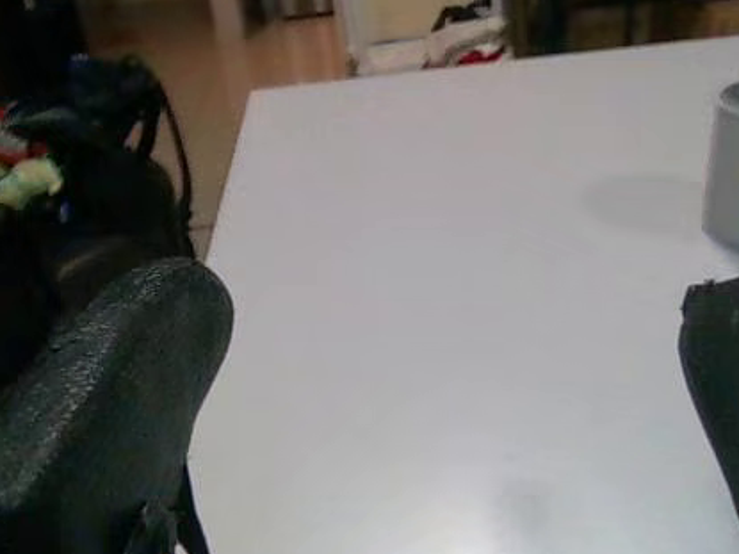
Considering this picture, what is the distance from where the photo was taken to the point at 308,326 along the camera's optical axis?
0.367 m

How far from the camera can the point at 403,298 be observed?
38.0 cm

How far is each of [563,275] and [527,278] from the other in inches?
0.75

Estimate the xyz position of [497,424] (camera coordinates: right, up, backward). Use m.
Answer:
(0.052, -0.060, -0.295)

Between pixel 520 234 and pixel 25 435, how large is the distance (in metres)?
0.380

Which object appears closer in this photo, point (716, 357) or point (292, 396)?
point (716, 357)

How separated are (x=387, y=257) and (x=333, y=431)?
0.139 metres

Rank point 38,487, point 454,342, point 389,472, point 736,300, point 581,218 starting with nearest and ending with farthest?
point 38,487
point 736,300
point 389,472
point 454,342
point 581,218

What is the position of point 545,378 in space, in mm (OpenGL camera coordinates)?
(77, -44, -315)

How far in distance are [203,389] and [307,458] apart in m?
0.202

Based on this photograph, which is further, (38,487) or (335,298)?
(335,298)

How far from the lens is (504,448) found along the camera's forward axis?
0.931 ft

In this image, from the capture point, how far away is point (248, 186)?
1.710ft

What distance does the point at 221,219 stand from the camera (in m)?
0.482

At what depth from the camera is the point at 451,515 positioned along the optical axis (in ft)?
0.853

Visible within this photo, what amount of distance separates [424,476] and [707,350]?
0.647 feet

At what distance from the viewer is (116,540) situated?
69 mm

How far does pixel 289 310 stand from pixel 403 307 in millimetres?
60

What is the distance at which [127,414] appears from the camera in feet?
0.231

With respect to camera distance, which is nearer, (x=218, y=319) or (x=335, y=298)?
(x=218, y=319)

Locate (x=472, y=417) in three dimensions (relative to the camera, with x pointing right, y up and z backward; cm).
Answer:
(4.3, -5.8, -30.0)

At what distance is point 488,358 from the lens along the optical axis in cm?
33.0

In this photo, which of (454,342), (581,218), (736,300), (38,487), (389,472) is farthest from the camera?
(581,218)
